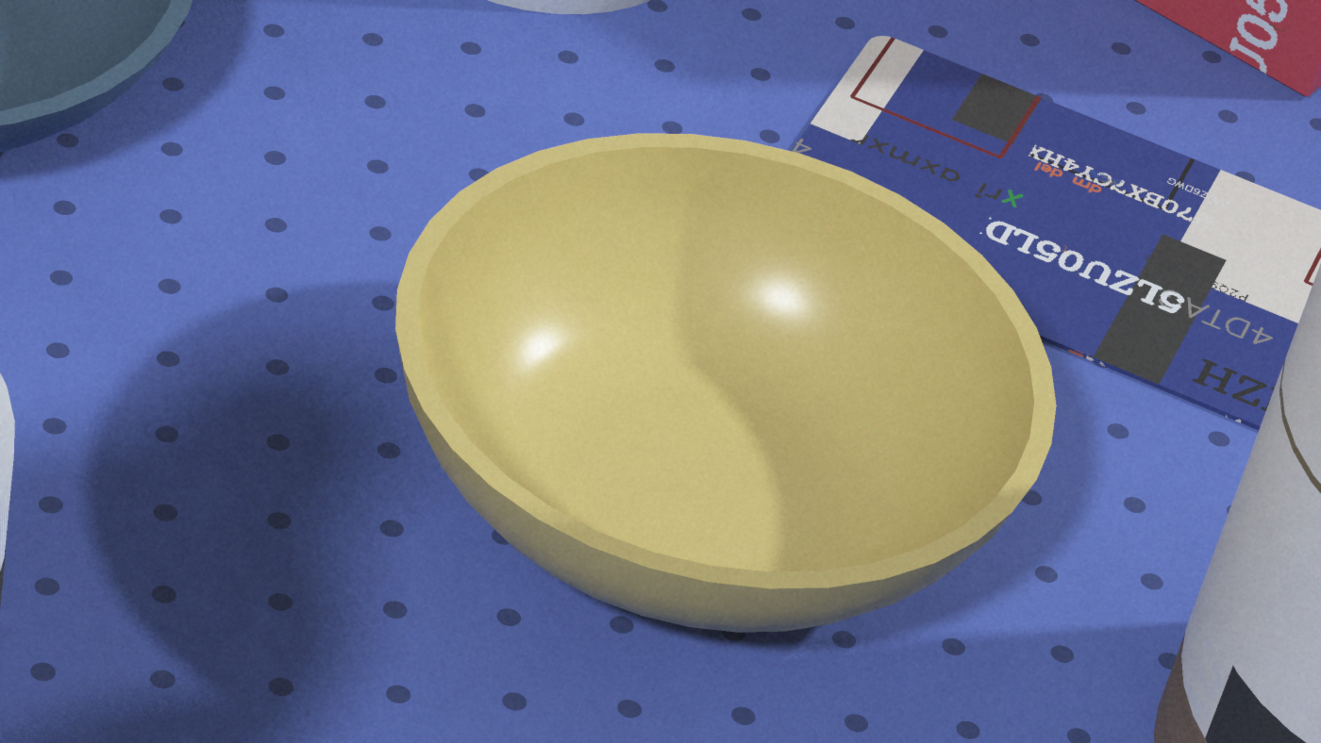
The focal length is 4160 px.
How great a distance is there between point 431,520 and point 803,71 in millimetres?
123

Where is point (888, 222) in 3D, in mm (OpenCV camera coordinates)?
(32, -21, 585)

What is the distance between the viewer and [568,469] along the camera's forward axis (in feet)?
1.86

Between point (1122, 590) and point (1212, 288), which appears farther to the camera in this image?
point (1212, 288)

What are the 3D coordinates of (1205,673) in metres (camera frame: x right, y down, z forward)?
(0.070, 0.039, 0.534)

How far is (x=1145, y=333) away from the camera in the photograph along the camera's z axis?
2.019 ft

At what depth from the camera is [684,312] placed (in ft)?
1.94

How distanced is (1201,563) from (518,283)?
10.3 cm

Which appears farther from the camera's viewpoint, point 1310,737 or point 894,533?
point 894,533

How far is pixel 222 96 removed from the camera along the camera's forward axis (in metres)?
0.62

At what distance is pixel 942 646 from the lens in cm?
56.1

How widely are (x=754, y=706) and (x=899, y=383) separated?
0.06m

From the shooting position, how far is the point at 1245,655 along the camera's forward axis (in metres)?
0.52

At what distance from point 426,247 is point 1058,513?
0.320ft

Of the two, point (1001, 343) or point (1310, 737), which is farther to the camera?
point (1001, 343)

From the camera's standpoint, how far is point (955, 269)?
1.900 ft

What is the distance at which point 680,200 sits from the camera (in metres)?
0.59
